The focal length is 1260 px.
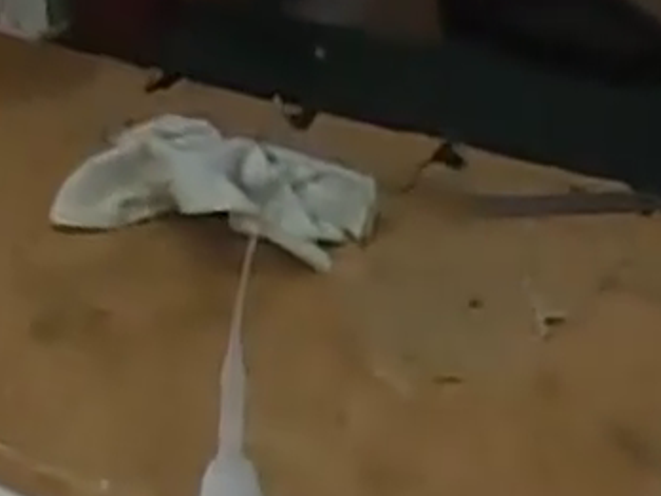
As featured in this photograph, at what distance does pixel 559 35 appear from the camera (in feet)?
4.138

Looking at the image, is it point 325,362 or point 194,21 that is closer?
point 325,362

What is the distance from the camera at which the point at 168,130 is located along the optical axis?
58.3 centimetres

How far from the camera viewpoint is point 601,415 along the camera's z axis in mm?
478

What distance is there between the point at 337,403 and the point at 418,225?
0.133m

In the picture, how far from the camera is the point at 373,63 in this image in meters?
0.817

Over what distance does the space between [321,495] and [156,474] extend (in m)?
0.057

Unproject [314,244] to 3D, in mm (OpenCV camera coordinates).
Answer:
(-7, -2, 551)

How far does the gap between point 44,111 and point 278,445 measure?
0.275 meters

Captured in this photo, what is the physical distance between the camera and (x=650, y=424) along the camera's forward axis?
0.475 meters

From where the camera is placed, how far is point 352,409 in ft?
1.535

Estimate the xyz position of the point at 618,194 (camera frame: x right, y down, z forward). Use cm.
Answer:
(13.2, -2.5, 60.6)

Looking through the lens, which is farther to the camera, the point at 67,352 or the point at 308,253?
the point at 308,253

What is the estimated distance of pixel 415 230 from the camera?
1.881 ft

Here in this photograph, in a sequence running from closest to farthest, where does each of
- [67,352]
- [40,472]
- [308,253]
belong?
[40,472], [67,352], [308,253]

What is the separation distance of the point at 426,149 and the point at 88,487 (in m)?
0.285

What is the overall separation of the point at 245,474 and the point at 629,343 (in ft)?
0.702

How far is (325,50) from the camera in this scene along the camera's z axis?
0.773 m

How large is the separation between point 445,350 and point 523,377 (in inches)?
1.27

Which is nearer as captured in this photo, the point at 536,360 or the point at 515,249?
the point at 536,360

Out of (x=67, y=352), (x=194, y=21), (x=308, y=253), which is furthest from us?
(x=194, y=21)

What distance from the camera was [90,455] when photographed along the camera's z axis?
0.441 metres

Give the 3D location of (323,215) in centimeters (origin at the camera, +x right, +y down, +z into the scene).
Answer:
(-0.3, -1.4, 56.2)
